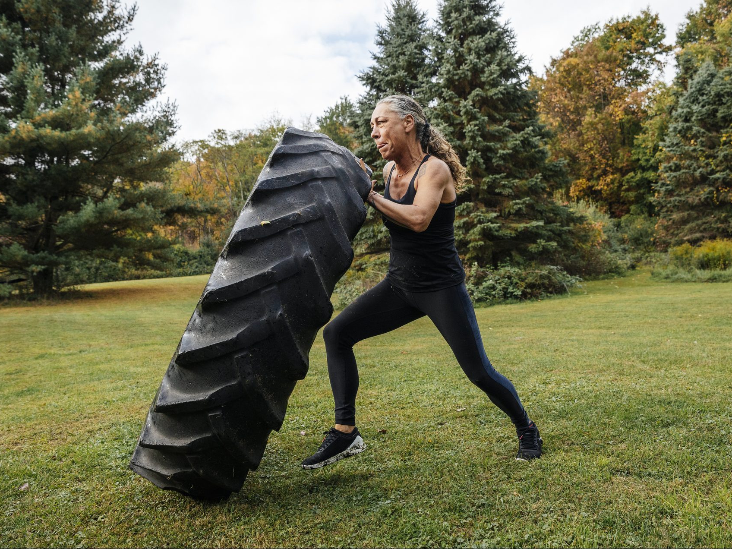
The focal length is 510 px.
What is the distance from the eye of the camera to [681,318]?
28.5 feet

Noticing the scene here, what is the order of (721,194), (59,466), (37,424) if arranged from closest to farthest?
1. (59,466)
2. (37,424)
3. (721,194)

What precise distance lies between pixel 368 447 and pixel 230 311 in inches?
67.9

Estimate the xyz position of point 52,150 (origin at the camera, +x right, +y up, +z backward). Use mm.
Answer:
(-10623, 4211, -17617)

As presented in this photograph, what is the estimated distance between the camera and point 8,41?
17743 millimetres

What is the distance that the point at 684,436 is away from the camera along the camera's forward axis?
334 centimetres

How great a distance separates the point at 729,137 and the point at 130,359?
24.3m

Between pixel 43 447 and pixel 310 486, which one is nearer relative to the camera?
pixel 310 486

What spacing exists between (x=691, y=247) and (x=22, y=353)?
21460 millimetres

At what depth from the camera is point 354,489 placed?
289 centimetres

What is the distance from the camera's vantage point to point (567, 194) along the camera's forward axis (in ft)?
105

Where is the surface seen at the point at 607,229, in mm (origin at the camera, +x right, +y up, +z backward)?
(11192, 2069, -23228)

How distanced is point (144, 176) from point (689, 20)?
34899mm

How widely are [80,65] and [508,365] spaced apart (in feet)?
67.3

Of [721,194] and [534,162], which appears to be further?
[721,194]

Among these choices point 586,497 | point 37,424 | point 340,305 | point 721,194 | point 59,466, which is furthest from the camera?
point 721,194

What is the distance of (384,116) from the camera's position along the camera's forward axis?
3.06 meters

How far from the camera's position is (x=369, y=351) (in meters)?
7.80

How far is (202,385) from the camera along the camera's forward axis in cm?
232

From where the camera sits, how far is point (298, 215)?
2.39 m

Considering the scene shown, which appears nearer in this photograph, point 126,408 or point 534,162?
point 126,408

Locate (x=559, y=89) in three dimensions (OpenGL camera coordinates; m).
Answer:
(13.15, 12.58, -34.26)

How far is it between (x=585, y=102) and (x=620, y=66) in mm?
3721
